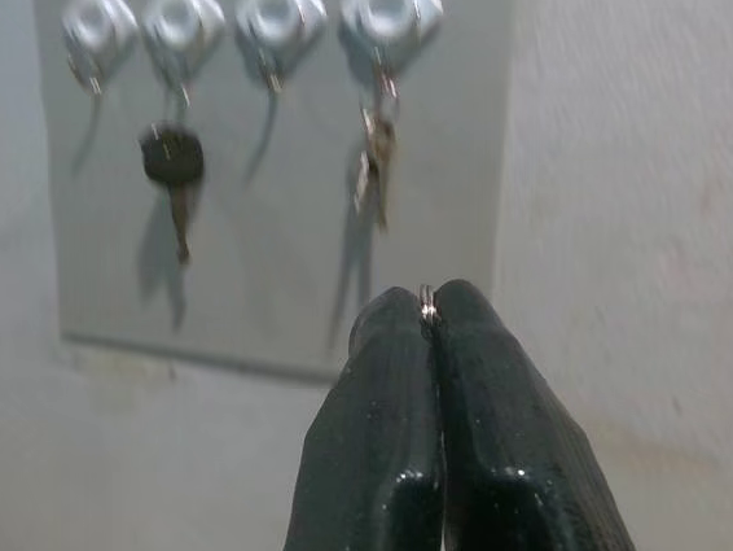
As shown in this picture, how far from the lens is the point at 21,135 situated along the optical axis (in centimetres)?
36.9

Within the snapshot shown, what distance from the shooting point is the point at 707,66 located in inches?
9.51

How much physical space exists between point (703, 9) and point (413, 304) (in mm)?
249

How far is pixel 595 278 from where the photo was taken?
0.272 m

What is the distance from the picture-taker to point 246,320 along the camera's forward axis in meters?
0.336

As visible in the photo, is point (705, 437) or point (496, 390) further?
point (705, 437)

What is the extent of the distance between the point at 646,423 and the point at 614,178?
13.3 centimetres

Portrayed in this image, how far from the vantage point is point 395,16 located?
0.271 meters

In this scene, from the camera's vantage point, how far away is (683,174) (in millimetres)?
252

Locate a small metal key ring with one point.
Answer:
(426, 304)

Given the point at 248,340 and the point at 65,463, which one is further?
the point at 65,463

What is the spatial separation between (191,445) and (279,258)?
0.512 ft

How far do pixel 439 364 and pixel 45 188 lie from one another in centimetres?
38.6

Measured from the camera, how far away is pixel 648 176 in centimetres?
25.7

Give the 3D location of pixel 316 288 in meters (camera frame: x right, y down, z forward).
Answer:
(-0.030, 0.008, 0.316)

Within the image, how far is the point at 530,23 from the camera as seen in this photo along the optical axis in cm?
26.1

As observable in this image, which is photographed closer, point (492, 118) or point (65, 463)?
point (492, 118)

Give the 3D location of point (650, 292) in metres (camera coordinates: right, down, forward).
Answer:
(0.148, 0.009, 0.265)
